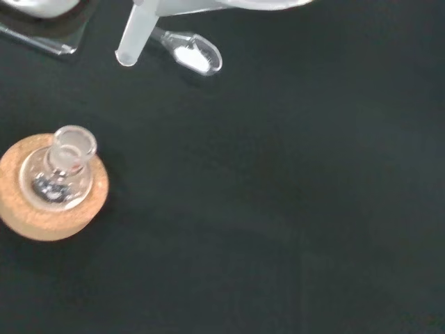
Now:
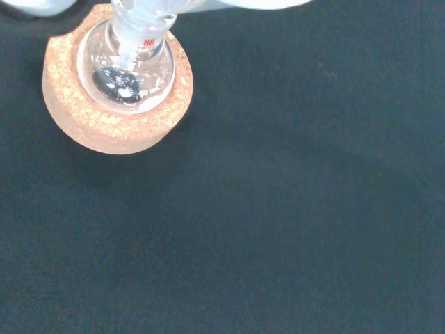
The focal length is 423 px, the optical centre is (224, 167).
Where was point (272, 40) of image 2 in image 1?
[176, 147]
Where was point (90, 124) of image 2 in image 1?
[27, 221]
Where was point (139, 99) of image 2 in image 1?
[65, 201]
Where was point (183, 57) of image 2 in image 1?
[100, 167]
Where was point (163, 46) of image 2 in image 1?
[85, 166]
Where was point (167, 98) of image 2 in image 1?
[87, 198]
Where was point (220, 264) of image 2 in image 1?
[130, 322]
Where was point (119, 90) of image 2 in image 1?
[50, 195]
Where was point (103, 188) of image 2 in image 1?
[37, 267]
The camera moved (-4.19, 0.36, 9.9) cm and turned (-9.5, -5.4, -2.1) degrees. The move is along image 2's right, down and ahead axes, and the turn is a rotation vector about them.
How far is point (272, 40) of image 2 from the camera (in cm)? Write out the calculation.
In image 1: (176, 147)
Lens distortion: small
With the camera's turn undone = (176, 147) rotated by (9.5, 5.4, 2.1) degrees = (218, 75)
Parallax in x = 218 - 272 = -54 px
Pixels from centre = 218 - 224 = -6 px
Depth = (focal length · move right - pixels from centre · move ahead) / parallax = (423 · (-4.19) - (-6) · 9.9) / (-54) = (-1772.37 - (-59.4)) / (-54) = -1712.97 / (-54) = 31.7 cm
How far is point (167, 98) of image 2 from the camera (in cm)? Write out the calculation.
In image 1: (87, 198)
Lens distortion: small
With the camera's turn undone = (87, 198) rotated by (9.5, 5.4, 2.1) degrees = (130, 124)
Parallax in x = 130 - 167 = -37 px
Pixels from centre = 130 - 224 = -94 px
Depth = (focal length · move right - pixels from centre · move ahead) / parallax = (423 · (-4.19) - (-94) · 9.9) / (-37) = (-1772.37 - (-930.6)) / (-37) = -841.77 / (-37) = 22.8 cm
